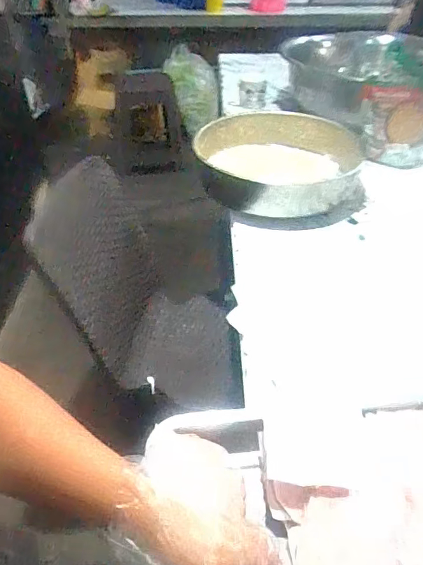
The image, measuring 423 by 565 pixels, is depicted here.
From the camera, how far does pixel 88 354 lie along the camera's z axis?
0.782 metres

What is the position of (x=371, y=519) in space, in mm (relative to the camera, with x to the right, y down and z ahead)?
(150, 222, 395)

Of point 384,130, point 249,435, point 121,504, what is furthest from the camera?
point 384,130

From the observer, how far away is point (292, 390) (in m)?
0.559

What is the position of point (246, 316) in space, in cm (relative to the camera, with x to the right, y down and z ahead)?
(5.6, 5.5, 67.6)

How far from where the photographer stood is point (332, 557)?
1.243 ft

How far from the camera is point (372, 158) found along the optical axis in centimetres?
107.8

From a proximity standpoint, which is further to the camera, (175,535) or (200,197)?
(200,197)

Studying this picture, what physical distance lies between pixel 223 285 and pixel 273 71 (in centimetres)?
104.3

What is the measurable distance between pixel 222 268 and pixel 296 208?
0.806 feet

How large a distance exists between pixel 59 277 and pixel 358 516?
0.539 meters

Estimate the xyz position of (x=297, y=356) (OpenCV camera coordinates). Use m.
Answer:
(0.126, 0.109, 0.620)

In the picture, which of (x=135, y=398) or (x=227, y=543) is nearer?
(x=227, y=543)

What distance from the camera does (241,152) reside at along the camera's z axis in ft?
3.521

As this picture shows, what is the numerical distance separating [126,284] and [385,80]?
781mm

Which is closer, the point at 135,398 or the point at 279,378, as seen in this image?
the point at 279,378

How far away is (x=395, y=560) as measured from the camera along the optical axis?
37.4 centimetres

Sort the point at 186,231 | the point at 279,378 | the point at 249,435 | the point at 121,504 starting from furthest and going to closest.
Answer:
the point at 186,231
the point at 279,378
the point at 249,435
the point at 121,504

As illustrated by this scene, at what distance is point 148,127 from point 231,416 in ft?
6.559

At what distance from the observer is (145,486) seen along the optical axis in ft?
0.996

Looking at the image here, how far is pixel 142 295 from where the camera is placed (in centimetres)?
99.4

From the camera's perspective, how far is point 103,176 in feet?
2.780

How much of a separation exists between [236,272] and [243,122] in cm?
48.0
